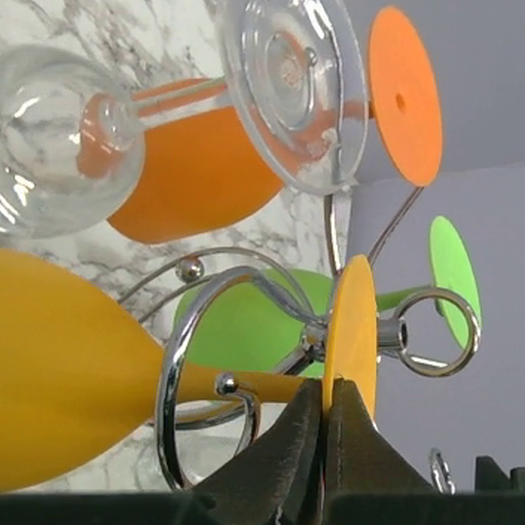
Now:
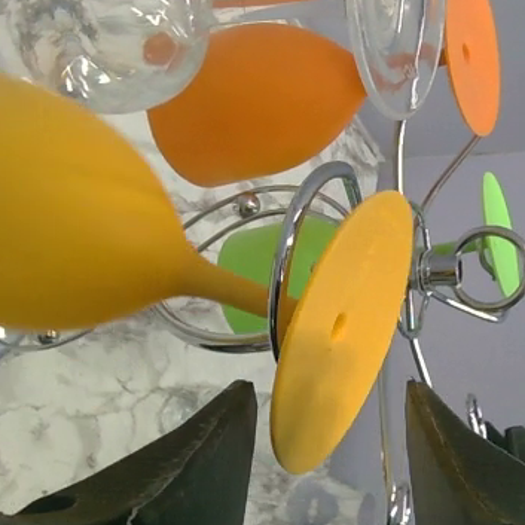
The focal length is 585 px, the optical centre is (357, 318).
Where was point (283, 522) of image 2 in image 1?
out of view
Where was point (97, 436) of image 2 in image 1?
hidden
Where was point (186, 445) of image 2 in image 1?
on the gripper
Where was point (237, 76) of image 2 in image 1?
[168, 138]
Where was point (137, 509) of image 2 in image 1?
on the gripper
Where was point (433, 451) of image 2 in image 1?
on the gripper
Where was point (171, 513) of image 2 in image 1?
on the gripper
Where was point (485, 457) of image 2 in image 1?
on the gripper
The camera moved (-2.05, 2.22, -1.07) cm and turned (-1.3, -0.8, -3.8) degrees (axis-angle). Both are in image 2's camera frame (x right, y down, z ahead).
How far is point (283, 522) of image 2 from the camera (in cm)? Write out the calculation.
Same point in image 1: out of view, so can't triangulate
Depth by eye: about 79.8 cm
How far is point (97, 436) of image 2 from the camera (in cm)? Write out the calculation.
Same point in image 1: hidden, so can't triangulate
Depth by eye: about 49.6 cm
